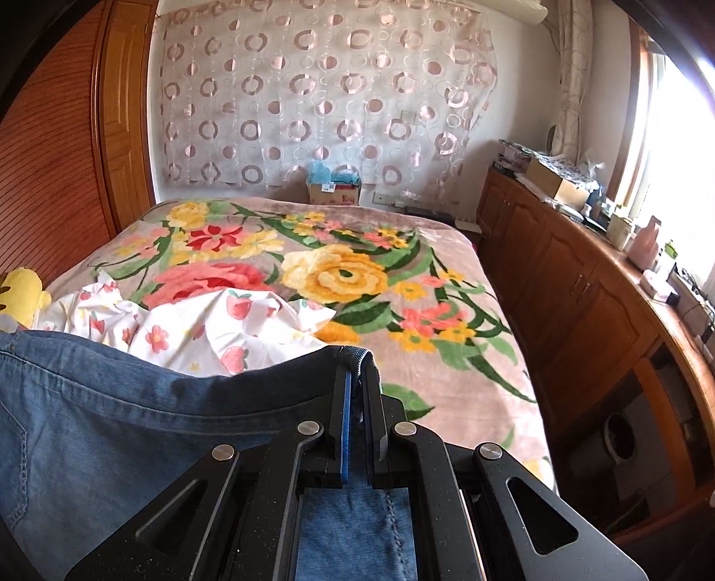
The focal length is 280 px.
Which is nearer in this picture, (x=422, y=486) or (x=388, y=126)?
(x=422, y=486)

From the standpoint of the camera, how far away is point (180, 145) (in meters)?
1.452

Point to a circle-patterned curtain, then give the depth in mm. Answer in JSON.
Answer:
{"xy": [322, 98], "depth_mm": 1326}

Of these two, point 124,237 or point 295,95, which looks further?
point 295,95

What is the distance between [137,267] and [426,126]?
1631 millimetres

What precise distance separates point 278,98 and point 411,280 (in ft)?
4.680

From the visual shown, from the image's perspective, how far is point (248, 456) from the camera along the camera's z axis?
0.068 metres

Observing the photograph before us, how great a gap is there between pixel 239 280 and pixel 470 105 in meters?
1.624

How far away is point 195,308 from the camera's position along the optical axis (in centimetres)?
52.5

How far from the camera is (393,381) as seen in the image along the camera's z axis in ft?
1.794

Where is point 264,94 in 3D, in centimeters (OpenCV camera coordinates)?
(-54.6, -130.6, 127.8)

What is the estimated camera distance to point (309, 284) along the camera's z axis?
759mm

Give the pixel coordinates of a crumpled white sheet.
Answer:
(214, 326)

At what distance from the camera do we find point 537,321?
1.104 meters

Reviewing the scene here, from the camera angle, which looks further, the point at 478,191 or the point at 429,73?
the point at 478,191

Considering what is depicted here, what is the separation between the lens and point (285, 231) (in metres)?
0.965

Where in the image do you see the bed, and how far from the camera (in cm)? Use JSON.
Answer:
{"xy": [447, 277], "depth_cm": 86.9}

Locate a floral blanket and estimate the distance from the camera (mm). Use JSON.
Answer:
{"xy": [312, 277], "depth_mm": 785}

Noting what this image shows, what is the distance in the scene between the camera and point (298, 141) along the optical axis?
4.943 feet

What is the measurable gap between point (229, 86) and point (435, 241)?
158.5cm

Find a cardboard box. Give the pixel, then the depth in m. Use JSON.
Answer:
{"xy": [333, 190], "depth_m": 1.495}

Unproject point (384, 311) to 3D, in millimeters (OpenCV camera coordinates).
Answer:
(77, 7, 709)
